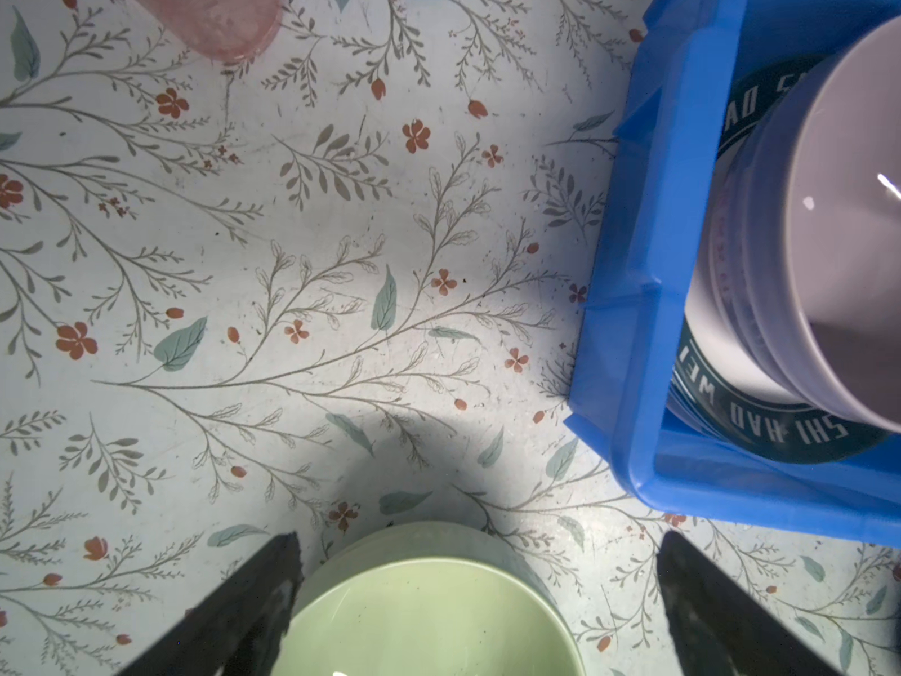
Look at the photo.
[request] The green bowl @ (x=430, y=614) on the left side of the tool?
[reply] yes
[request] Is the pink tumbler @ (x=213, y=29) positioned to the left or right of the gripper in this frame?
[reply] Left, that's it.
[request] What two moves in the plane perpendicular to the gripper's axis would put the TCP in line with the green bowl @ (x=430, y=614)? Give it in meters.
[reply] It's 0.025m to the left and 0.156m down.
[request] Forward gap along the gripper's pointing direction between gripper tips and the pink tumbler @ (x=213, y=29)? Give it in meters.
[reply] Still 0.160m.
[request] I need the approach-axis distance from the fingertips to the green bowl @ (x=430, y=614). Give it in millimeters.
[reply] About 75mm along the axis.
